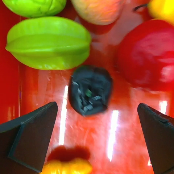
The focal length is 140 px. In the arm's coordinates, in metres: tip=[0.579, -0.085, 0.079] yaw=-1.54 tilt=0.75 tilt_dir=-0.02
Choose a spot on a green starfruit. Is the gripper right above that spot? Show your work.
Green starfruit: pixel (48, 41)
Where the gripper would land: (97, 105)
Gap right in the picture ≈ -0.051 m
Gap up in the picture ≈ 0.067 m
Picture right, in the arm's axes = (cos(yaw), sin(yaw)) = (cos(-1.54), sin(-1.54)) = (0.031, -1.000)
Picture up, in the arm's axes = (-sin(yaw), cos(yaw)) = (1.000, 0.031)
Move = gap right × picture right + gap up × picture up = -0.051 × (0.031, -1.000) + 0.067 × (1.000, 0.031) = (0.065, 0.053) m
Goal = tip + move = (0.579, -0.085) + (0.065, 0.053) = (0.644, -0.032) m
Length of the move = √(0.065² + 0.053²) = 0.084 m
Lined up (within 0.02 m)? 0.084 ≥ 0.02, so no
